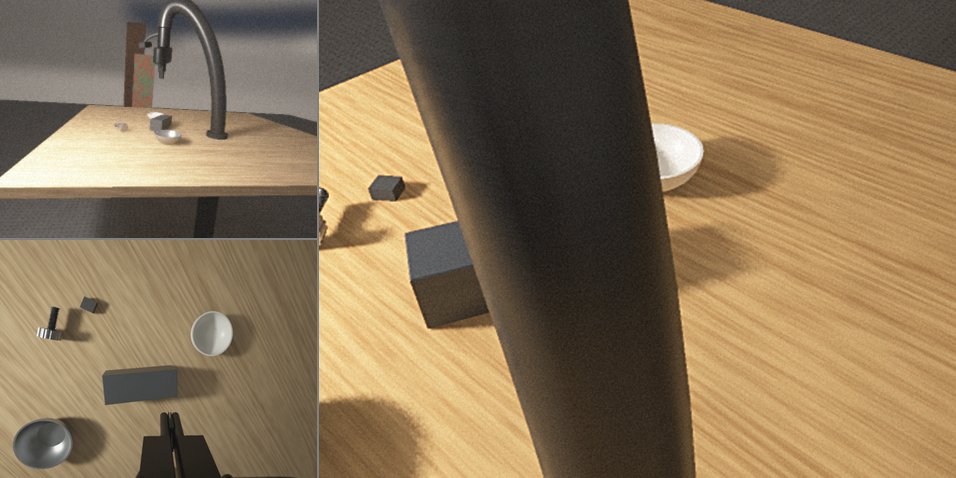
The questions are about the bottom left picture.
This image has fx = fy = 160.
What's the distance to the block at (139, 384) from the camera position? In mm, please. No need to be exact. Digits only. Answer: 303
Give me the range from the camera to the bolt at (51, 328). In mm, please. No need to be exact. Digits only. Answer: 291
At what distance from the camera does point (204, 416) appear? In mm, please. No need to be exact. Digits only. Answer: 396
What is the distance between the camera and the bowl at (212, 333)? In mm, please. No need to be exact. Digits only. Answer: 368
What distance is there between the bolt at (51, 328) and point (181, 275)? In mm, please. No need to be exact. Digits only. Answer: 274
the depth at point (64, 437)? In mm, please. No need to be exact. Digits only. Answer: 338
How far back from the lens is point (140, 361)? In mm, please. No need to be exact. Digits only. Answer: 350
